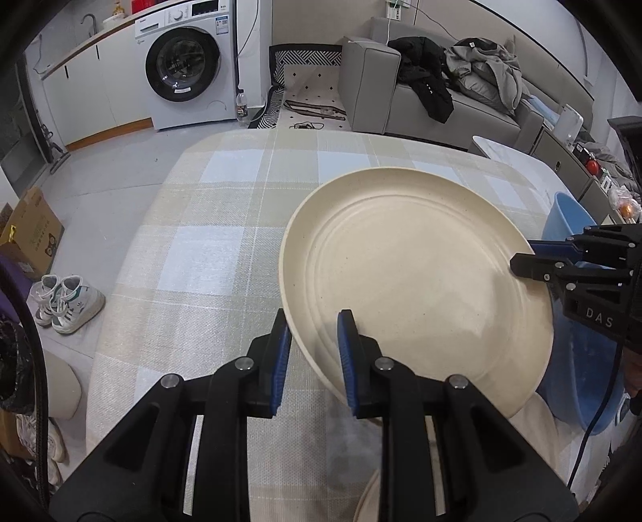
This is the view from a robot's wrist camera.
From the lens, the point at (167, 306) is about 8.3 inches away.
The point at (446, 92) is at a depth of 50.2 inches.
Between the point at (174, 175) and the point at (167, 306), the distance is 9.2 inches.
